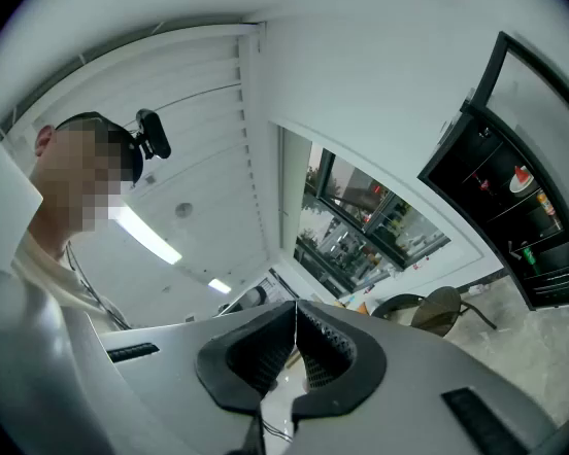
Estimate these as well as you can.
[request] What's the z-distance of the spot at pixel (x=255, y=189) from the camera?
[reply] 105.9 in from the camera.
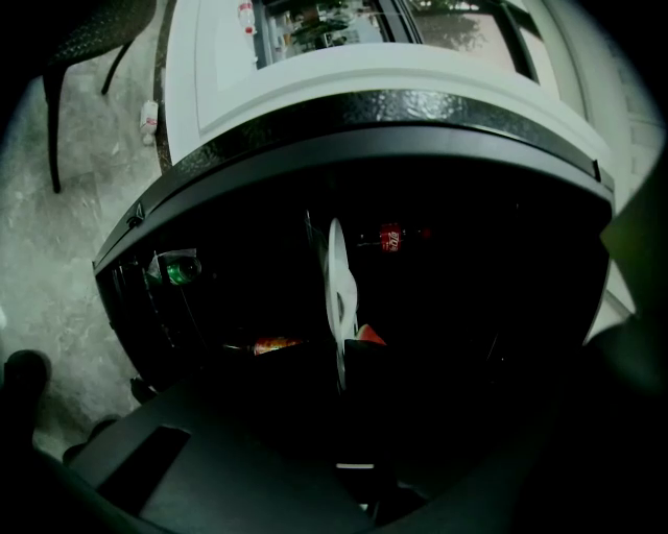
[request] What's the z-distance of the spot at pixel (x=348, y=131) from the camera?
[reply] 2.0 in from the camera.
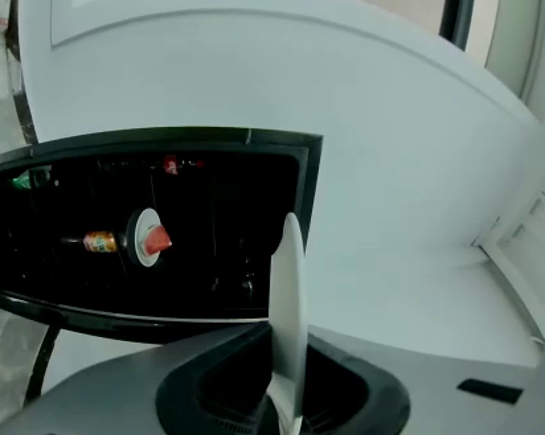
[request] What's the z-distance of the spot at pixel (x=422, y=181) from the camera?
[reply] 30.1 in from the camera.
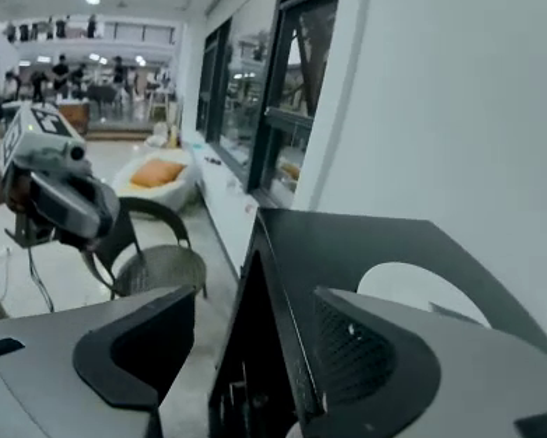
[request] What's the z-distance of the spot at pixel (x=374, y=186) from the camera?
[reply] 20.0 in from the camera.
